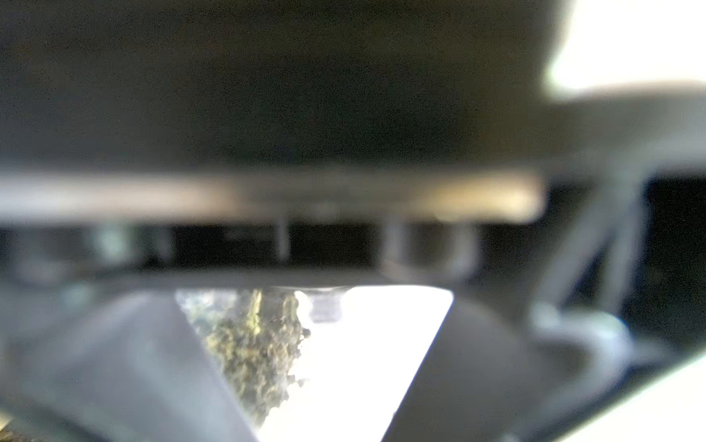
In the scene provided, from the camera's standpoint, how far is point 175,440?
0.053 m

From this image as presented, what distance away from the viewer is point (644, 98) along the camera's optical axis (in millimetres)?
47

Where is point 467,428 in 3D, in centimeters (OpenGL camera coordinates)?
(2.3, -3.9, -5.5)

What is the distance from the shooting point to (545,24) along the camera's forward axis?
4.3cm

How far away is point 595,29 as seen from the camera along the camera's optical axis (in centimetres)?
4.6

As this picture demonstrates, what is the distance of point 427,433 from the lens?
59 millimetres

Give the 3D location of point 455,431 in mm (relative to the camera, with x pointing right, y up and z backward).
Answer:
(21, -40, -56)

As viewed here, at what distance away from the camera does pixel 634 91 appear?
48 mm

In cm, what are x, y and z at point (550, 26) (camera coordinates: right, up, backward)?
(3.0, 2.7, -4.3)

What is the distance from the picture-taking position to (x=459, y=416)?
56 millimetres

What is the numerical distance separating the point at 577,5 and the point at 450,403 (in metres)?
0.070

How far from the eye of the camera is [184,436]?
5.5 cm

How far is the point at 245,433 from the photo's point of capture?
0.238 ft
